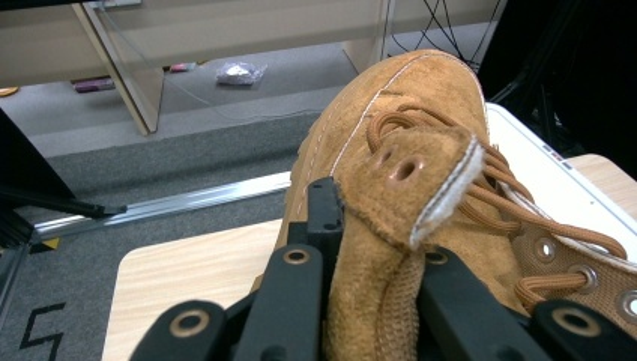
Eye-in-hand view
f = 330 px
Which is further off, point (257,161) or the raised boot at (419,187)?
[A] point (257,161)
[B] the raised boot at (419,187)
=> A
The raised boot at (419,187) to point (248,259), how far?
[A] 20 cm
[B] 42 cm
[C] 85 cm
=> B
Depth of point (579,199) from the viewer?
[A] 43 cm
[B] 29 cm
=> B
